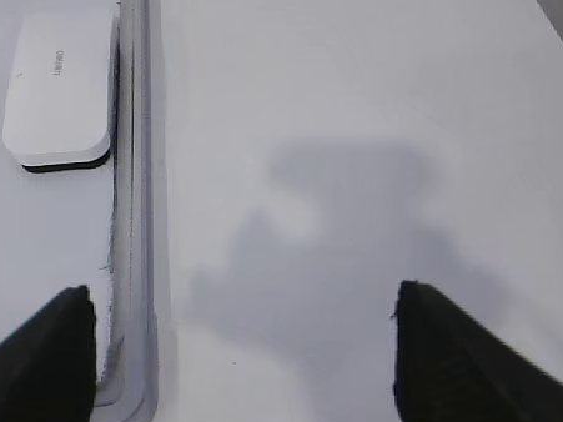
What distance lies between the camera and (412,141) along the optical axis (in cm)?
40.6

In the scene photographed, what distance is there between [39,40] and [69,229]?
13.4 cm

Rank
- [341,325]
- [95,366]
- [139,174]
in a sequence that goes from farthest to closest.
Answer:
[139,174] > [341,325] > [95,366]

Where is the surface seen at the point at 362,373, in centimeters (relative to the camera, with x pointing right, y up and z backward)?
(4.1, -8.3, -31.7)

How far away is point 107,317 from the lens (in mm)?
317

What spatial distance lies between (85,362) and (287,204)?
26.9 cm

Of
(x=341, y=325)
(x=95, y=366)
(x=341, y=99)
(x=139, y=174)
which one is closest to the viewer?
(x=95, y=366)

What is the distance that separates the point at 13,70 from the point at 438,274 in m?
0.29

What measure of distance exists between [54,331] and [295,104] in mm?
344

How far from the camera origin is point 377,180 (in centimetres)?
38.7

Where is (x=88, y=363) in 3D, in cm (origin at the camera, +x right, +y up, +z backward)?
(-3.6, -2.8, -11.4)

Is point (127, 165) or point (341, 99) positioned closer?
point (127, 165)

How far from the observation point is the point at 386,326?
1.089ft

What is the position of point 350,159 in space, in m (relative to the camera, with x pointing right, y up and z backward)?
(0.044, 0.034, -0.397)

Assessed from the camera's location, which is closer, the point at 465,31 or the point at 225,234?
the point at 225,234

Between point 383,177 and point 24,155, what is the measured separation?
0.714 ft

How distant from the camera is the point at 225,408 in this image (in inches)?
12.06

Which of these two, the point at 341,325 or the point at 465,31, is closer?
the point at 341,325

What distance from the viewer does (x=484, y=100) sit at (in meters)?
0.43

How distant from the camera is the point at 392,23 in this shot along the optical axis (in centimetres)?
47.4

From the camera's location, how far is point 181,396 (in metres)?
0.31

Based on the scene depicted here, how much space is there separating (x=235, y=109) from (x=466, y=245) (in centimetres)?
17.5

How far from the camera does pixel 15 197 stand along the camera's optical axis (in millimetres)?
366
